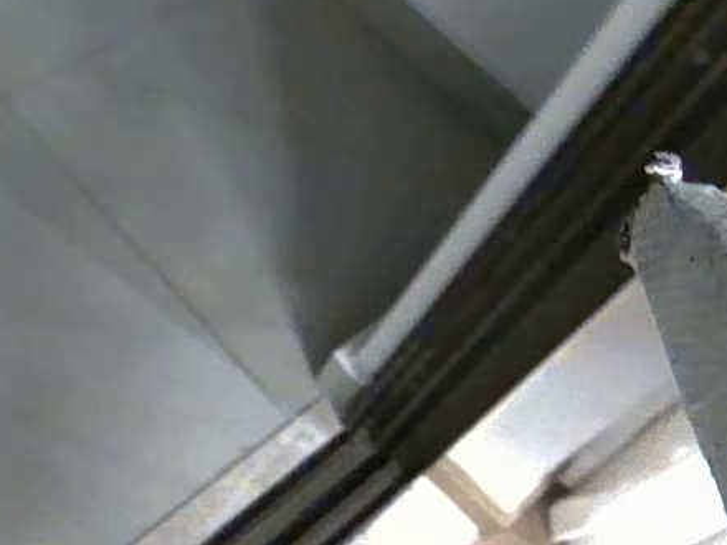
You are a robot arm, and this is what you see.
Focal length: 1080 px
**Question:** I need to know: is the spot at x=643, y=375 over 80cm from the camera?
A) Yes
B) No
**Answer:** A

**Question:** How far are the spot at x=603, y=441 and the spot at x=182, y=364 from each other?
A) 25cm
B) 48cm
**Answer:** B

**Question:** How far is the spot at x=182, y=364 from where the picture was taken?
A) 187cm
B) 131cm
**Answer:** B

